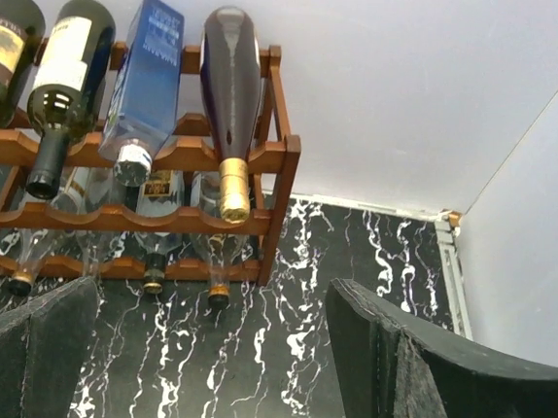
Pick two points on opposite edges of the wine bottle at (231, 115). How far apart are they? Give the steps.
Real size ≈ 5.5 cm
Edge pixels: (206, 115), (257, 115)
Size in pixels = 257 - 206 = 51 px
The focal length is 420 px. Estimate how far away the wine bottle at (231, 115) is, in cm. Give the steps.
Distance from the camera = focal length × real size / size in pixels = 420 × 5.5 / 51 = 45.3 cm
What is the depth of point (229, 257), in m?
0.641
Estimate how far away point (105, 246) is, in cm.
63.5
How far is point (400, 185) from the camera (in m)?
0.761
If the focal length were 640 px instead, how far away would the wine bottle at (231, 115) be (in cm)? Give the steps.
Distance from the camera = focal length × real size / size in pixels = 640 × 5.5 / 51 = 69.0 cm
